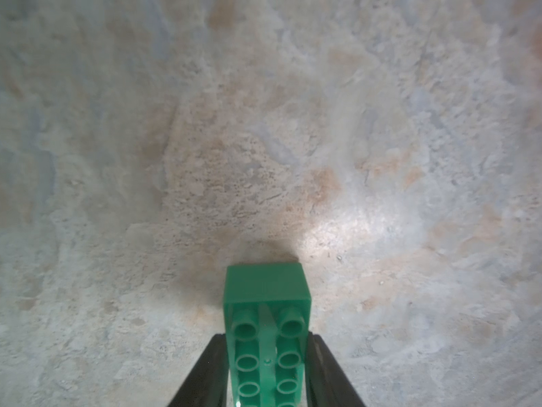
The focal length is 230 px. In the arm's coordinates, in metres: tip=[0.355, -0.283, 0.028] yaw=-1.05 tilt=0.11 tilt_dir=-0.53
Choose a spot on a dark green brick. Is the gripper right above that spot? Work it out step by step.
Dark green brick: pixel (268, 302)
Where the gripper would land: (269, 342)
Gap right in the picture ≈ -0.001 m
Gap up in the picture ≈ 0.027 m
Picture right, in the arm's axes = (cos(yaw), sin(yaw)) = (cos(-1.05), sin(-1.05)) = (0.498, -0.867)
Picture up, in the arm's axes = (-sin(yaw), cos(yaw)) = (0.867, 0.498)
Move = gap right × picture right + gap up × picture up = -0.001 × (0.498, -0.867) + 0.027 × (0.867, 0.498) = (0.023, 0.014) m
Target = tip + move = (0.355, -0.283) + (0.023, 0.014) = (0.378, -0.269) m
Length of the move = √(0.023² + 0.014²) = 0.027 m
Lined up (within 0.02 m)? 0.027 ≥ 0.02, so no
